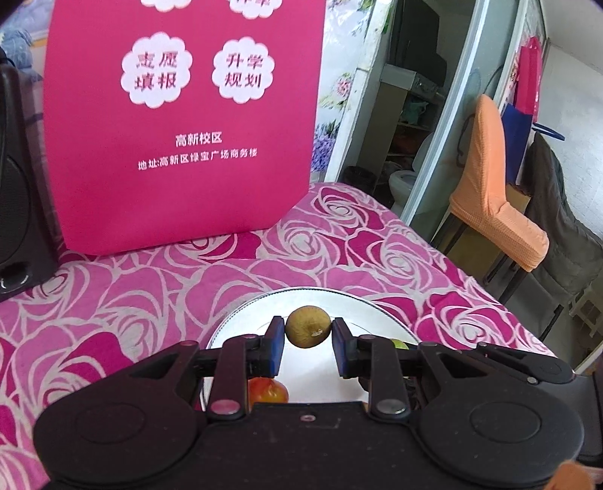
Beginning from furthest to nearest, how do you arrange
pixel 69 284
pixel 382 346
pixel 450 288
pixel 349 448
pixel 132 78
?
pixel 450 288 > pixel 69 284 > pixel 132 78 > pixel 382 346 > pixel 349 448

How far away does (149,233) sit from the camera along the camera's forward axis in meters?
0.26

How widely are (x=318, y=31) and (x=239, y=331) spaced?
33.0 centimetres

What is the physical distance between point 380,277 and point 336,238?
0.08m

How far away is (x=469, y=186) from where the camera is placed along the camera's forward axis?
861 mm

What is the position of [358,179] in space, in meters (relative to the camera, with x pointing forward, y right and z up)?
(1.983, 0.373, 0.578)

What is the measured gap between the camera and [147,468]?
0.115 feet

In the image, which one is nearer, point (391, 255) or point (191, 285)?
point (191, 285)

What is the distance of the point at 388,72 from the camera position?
63.24 inches

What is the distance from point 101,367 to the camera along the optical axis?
167 mm

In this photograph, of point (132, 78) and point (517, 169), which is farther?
point (517, 169)

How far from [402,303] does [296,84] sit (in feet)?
0.92

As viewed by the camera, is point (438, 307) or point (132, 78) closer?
point (132, 78)

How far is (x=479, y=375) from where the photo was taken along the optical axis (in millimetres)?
71

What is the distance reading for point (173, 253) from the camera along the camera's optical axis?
279mm

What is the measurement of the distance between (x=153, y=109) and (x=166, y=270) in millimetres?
158

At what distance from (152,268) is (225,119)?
6.57 inches

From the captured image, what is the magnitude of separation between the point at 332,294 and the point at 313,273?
5.1 centimetres

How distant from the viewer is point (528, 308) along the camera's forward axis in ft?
3.68

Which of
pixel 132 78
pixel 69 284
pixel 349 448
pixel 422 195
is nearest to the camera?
pixel 349 448

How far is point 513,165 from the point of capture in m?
0.99

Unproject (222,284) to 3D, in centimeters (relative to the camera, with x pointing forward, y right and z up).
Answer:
(26.8, -8.4, -2.6)

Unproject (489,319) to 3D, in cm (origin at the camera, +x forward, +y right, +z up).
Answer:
(32.4, 25.1, -8.4)
